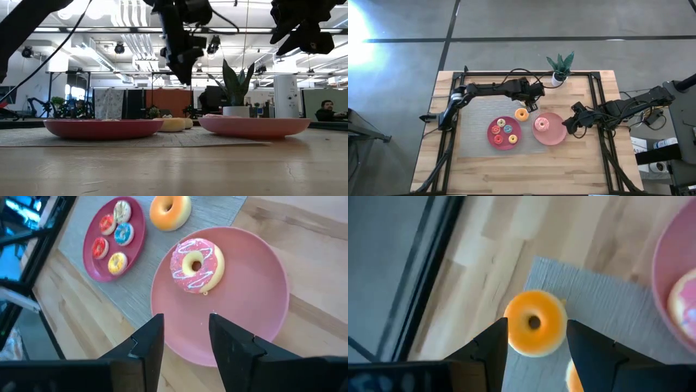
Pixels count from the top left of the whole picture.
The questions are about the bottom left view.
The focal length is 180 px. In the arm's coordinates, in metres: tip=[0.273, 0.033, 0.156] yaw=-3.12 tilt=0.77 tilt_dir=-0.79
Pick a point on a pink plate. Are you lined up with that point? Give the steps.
Pink plate: pixel (255, 321)
Where the gripper would land if lowered vertically: (245, 324)
Gap right in the image ≈ 0.013 m
Gap up in the image ≈ 0.004 m
Image right, in the arm's axes = (cos(yaw), sin(yaw)) = (cos(-3.12), sin(-3.12)) = (-1.000, -0.022)
Image up, in the arm's axes = (-sin(yaw), cos(yaw)) = (0.022, -1.000)
Move = gap right × image right + gap up × image up = 0.013 × (-1.000, -0.022) + 0.004 × (0.022, -1.000) = (-0.013, -0.004) m
Goal = tip + move = (0.273, 0.033) + (-0.013, -0.004) = (0.260, 0.029) m
Distance to move = √((-0.013)² + (-0.004)²) = 0.014 m
Lined up (within 0.02 m)? 0.014 < 0.02, so yes
